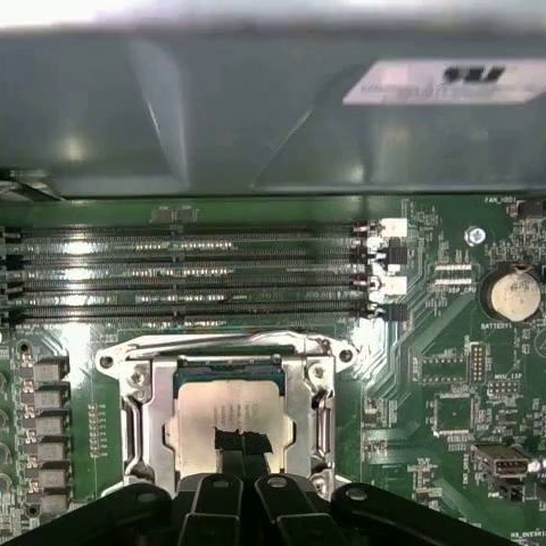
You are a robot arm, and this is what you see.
The range from the camera to the coin battery is 6.9 in.
Seen from the camera, the green motherboard lies at a depth of 7.2 in.
The coin battery has a width of 0.8 in.
